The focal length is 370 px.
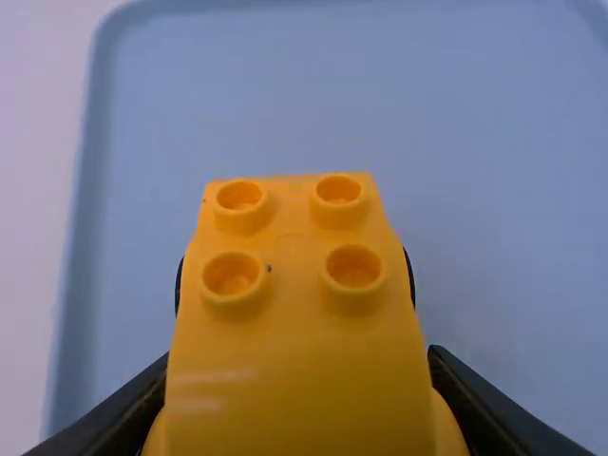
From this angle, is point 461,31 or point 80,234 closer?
point 80,234

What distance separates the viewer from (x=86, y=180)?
157mm

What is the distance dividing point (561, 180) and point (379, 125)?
8.1cm

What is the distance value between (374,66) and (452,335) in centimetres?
13.5

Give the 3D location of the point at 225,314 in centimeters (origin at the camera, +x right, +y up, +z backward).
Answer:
(-1.4, -1.4, -6.4)

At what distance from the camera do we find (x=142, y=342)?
127 millimetres

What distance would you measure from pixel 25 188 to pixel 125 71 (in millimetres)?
74

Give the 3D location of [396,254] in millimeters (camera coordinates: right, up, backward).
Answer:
(19, -4, -76)

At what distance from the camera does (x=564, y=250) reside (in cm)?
14.3

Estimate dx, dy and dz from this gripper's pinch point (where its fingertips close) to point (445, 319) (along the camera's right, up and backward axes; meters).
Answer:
(0.049, 0.004, -0.036)

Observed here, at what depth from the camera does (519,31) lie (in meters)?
0.201

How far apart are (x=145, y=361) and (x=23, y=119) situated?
0.135m

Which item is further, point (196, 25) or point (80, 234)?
point (196, 25)

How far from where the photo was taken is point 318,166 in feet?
0.526

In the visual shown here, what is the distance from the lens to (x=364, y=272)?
69mm

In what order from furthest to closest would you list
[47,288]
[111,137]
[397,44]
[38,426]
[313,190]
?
[397,44], [111,137], [47,288], [38,426], [313,190]

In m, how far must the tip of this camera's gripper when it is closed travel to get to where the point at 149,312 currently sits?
0.068

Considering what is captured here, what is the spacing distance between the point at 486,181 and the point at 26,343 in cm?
18.7

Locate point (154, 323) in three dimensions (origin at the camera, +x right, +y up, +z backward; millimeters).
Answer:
(-53, -32, -130)

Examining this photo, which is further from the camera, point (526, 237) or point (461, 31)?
point (461, 31)

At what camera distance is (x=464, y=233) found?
146 millimetres

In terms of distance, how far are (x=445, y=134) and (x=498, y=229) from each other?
50 mm

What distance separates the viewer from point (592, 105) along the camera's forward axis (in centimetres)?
17.7

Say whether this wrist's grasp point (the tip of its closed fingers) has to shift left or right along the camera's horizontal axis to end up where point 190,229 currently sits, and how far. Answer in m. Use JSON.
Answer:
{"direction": "left", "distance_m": 0.046}

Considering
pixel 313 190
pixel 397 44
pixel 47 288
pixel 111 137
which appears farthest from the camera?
pixel 397 44

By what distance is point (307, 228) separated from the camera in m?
0.079

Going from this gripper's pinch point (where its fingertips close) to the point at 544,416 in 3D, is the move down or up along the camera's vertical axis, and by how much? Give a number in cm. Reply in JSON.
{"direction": "down", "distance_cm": 2.4}
